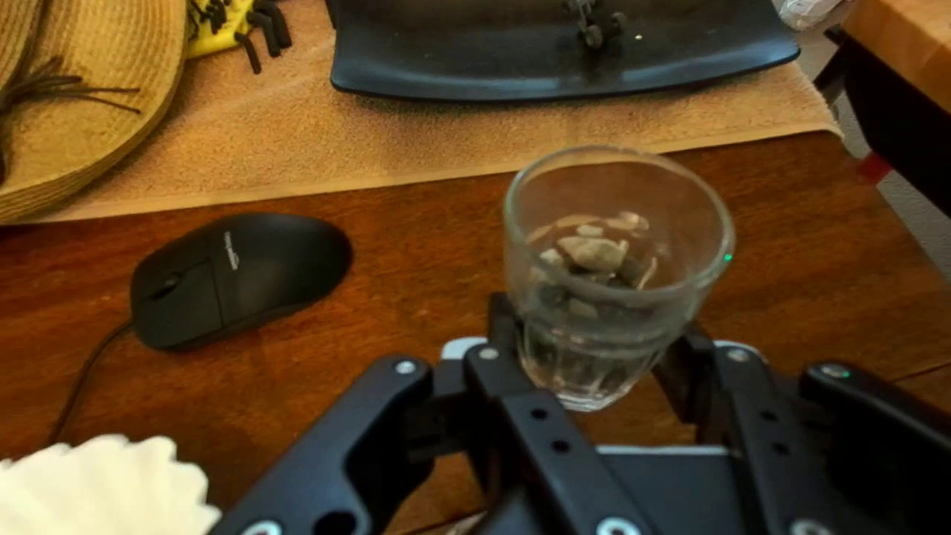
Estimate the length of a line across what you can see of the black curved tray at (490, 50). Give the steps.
Real span ~ 26.0 cm
Opposite edges: (335, 50), (799, 50)
Apparent span = 799 - 335 = 464 px
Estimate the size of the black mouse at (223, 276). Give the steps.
Real span ~ 10.6 cm
Opposite edges: (132, 308), (345, 236)
Apparent span = sqrt((345 - 132)**2 + (308 - 236)**2) = 225 px
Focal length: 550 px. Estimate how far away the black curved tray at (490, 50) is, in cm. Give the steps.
Distance = focal length * real span / apparent span = 550 * 26.0 / 464 = 30.8 cm
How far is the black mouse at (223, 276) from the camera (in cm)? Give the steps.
Distance = focal length * real span / apparent span = 550 * 10.6 / 225 = 25.9 cm
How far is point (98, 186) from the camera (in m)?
0.311
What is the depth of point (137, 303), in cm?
26.3
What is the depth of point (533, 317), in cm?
13.4
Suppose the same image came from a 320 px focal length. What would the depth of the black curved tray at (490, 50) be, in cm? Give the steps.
Distance = focal length * real span / apparent span = 320 * 26.0 / 464 = 17.9 cm
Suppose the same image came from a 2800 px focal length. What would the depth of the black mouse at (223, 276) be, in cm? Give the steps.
Distance = focal length * real span / apparent span = 2800 * 10.6 / 225 = 131.9 cm
